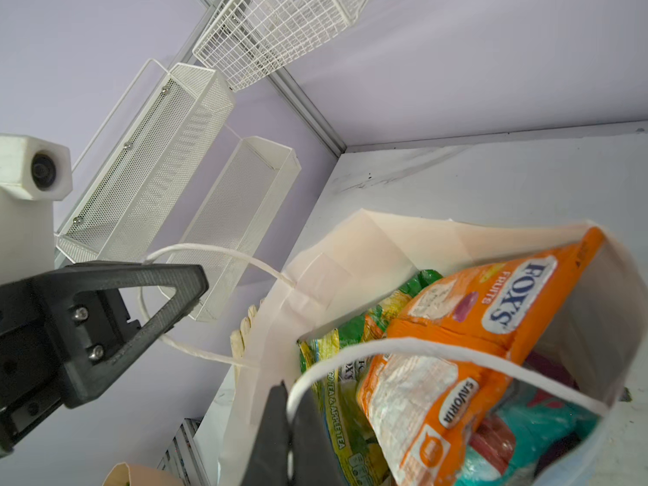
Report the depth value at the surface at (292, 344). Measure in cm. Digits only.

25.9

How big is the depth gap between the surface at (336, 200) and the surface at (361, 250), in cm? Digits only.

44.5

What's nearer the camera in this picture, the surface at (151, 45) or the surface at (414, 429)?

surface at (414, 429)

whats closer to the camera the surface at (482, 343) or the surface at (412, 122)

surface at (482, 343)

